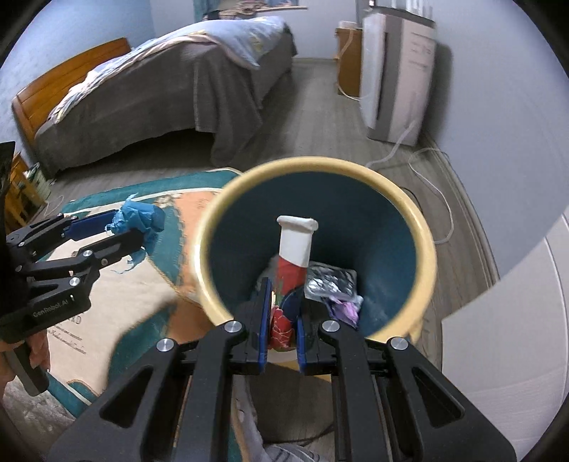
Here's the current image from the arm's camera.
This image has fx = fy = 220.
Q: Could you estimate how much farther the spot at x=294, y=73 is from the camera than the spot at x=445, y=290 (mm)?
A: 1346 mm farther.
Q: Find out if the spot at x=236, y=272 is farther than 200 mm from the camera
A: Yes
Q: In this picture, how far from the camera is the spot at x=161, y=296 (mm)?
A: 205 mm.
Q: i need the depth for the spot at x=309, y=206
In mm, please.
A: The spot at x=309, y=206 sits about 327 mm away.
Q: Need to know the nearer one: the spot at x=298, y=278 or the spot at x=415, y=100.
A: The spot at x=298, y=278 is the nearer one.
